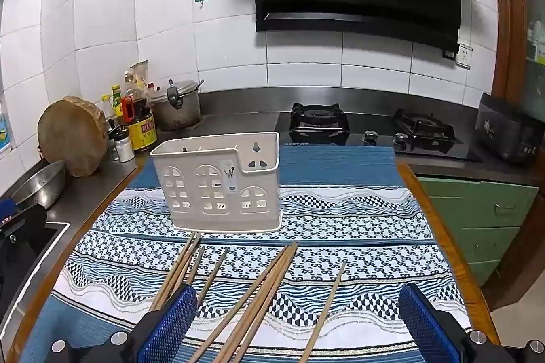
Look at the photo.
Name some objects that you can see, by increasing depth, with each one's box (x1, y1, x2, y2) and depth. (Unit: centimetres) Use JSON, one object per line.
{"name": "wooden chopstick", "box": [156, 233, 201, 309], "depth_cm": 30.9}
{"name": "beige plastic basket", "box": [150, 132, 282, 233], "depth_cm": 33.9}
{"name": "metal cooking pot", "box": [151, 80, 203, 131], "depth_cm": 76.4}
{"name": "black gas stove", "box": [275, 103, 482, 162], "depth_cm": 82.6}

